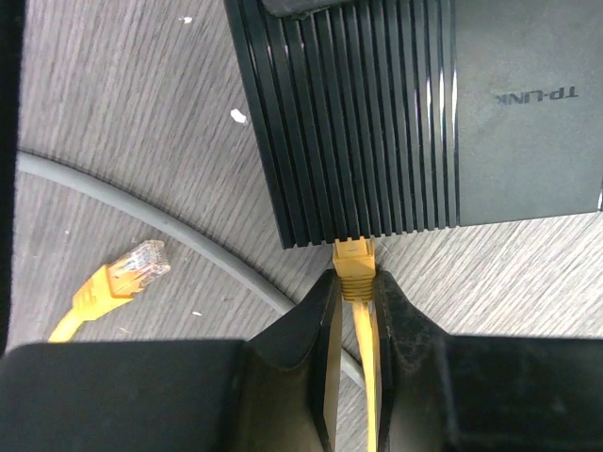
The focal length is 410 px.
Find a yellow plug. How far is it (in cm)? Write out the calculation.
Location: (122, 278)
Opposite edges: (94, 274), (116, 307)
Size in pixels = √((116 - 94)² + (307 - 274)²) = 40 px
Real size ≈ 1.4 cm
Distance = focal length · real size / size in pixels = 410 · 1.4 / 40 = 14.3 cm
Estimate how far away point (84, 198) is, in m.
0.138
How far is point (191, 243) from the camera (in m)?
0.145
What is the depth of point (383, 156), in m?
0.113
